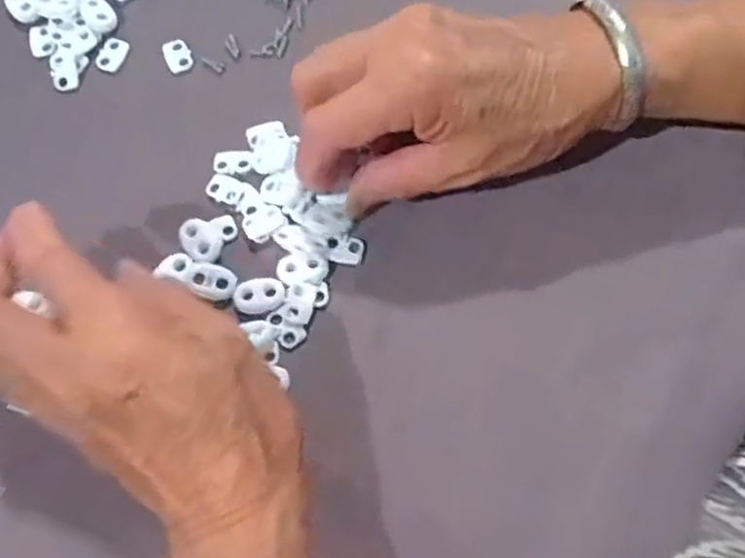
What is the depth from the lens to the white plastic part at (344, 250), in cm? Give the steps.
Edges: (327, 250), (365, 250)
Actual span across the line of sight ≈ 1.7 cm
Apparent span = 365 - 327 = 38 px
Focal length ≈ 660 px
Depth = focal length × actual span / apparent span = 660 × 1.7 / 38 = 29.5 cm
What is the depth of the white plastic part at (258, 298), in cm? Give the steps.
Edges: (232, 297), (285, 297)
Actual span across the line of sight ≈ 2.3 cm
Apparent span = 285 - 232 = 53 px
Depth = focal length × actual span / apparent span = 660 × 2.3 / 53 = 28.6 cm
